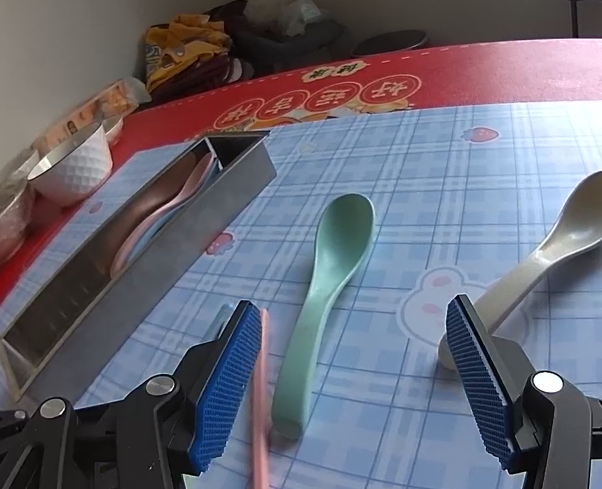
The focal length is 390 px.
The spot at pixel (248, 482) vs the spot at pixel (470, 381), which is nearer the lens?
spot at pixel (470, 381)
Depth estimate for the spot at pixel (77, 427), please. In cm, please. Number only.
7.2
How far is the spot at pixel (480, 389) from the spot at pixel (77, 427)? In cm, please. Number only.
9.5
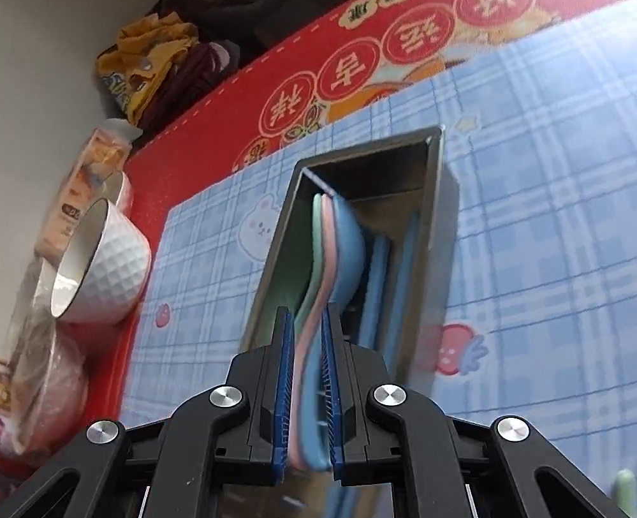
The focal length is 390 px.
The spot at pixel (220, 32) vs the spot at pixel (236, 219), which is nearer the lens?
spot at pixel (236, 219)
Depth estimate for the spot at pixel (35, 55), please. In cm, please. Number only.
65.2
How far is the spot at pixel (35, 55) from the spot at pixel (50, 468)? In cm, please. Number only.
99.5
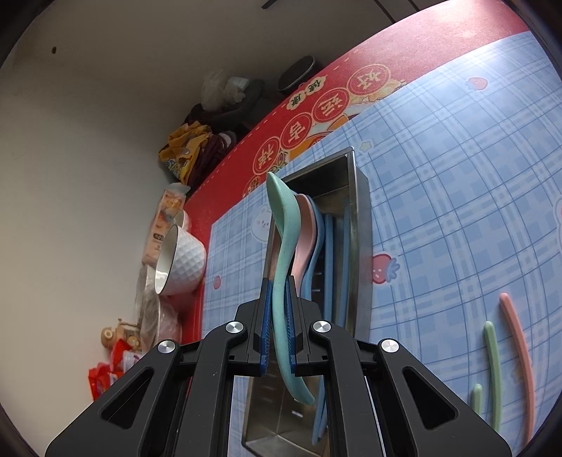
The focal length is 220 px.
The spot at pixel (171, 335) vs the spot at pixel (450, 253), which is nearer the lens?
spot at pixel (450, 253)
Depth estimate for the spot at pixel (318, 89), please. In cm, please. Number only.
31.7
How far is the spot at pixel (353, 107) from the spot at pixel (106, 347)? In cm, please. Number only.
79.9
